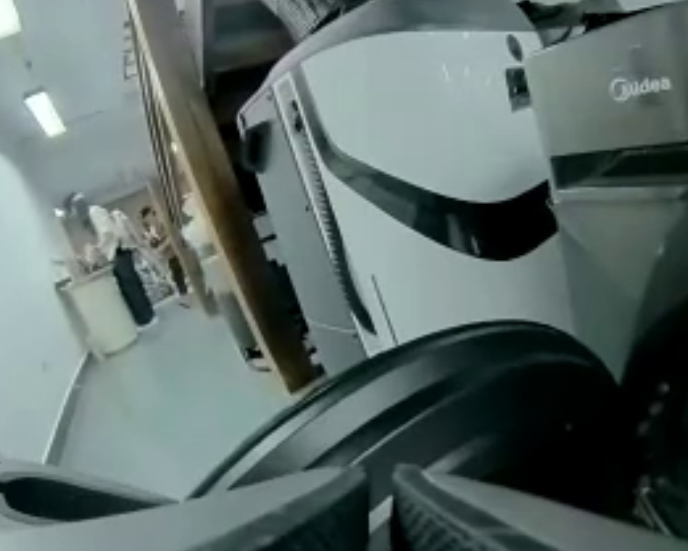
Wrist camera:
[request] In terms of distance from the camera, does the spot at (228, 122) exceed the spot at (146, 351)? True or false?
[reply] false
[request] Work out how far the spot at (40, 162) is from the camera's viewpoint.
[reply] 15 feet
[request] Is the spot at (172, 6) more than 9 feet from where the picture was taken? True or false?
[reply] false
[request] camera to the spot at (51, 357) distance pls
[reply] 9 feet
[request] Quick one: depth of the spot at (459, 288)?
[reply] 2 feet
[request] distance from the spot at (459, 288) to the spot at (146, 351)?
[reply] 11 feet
